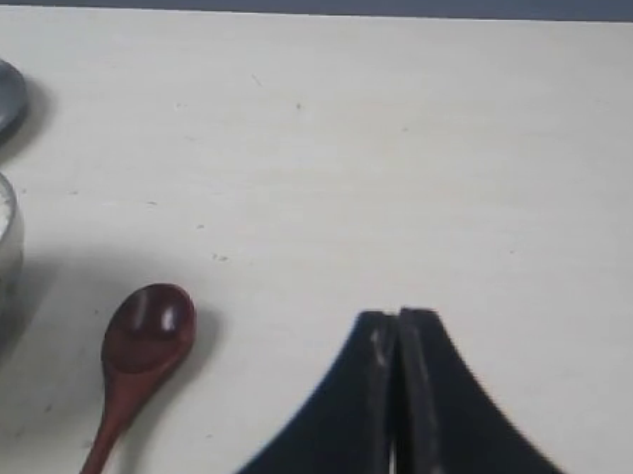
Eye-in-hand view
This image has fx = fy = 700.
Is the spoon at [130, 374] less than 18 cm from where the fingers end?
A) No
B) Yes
A
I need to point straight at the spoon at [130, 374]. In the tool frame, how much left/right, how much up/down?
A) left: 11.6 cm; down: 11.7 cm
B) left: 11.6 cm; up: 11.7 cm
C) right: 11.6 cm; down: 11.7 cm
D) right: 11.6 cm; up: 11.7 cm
A
